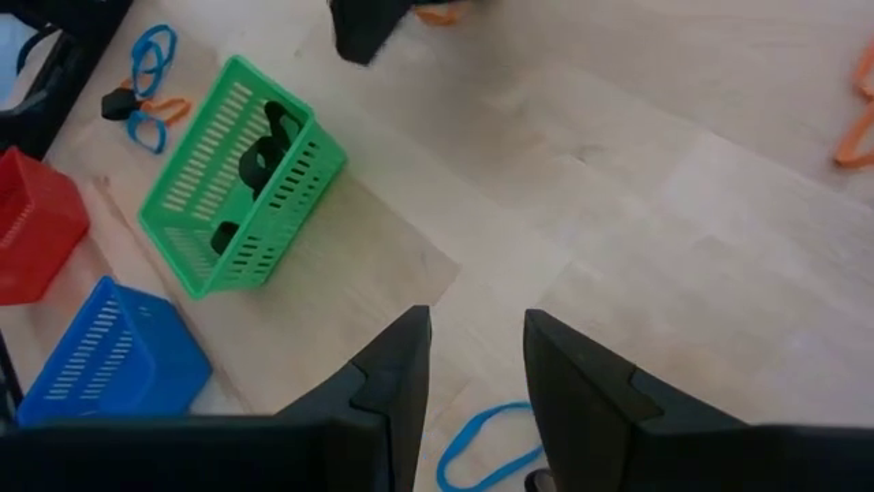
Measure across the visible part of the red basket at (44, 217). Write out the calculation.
True size ≈ 14.0 cm
Edges: (44, 166), (44, 291)
Size in the image = 291 − 166 = 125 px
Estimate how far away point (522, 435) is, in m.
0.24
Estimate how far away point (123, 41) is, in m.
0.53
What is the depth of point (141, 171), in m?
0.46
